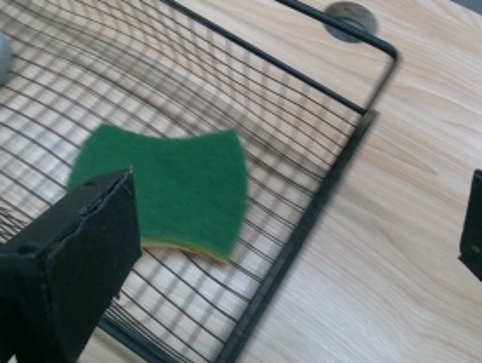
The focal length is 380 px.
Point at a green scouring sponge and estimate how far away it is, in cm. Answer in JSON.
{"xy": [191, 176], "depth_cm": 21.3}
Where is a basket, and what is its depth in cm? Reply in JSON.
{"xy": [127, 63], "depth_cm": 27.7}
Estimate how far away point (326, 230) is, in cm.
23.5
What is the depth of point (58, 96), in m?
0.259
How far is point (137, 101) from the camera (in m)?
0.263
